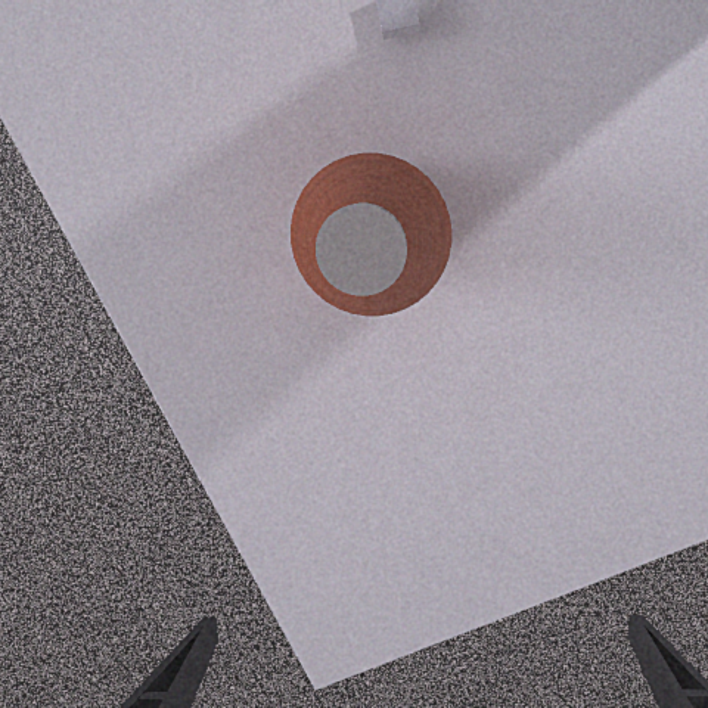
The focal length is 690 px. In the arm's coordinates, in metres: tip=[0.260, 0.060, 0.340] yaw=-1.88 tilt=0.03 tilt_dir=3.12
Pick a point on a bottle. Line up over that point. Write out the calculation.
Bottle: pixel (370, 233)
Spot straight below the gripper: (412, 317)
Error right in the image ≈ -0.015 m
Error up in the image ≈ 0.067 m
Image right, in the arm's axes = (cos(yaw), sin(yaw)) = (cos(-1.88), sin(-1.88)) = (-0.304, -0.953)
Image up, in the arm's axes = (-sin(yaw), cos(yaw)) = (0.953, -0.304)
Move = error right · image right + error up · image up = -0.015 · (-0.304, -0.953) + 0.067 · (0.953, -0.304) = (0.068, -0.006) m
Target = tip + move = (0.260, 0.060) + (0.068, -0.006) = (0.328, 0.054) m
Length of the move = √(0.068² + (-0.006)²) = 0.068 m
Lined up already (within 0.02 m)? 0.068 ≥ 0.02, so no
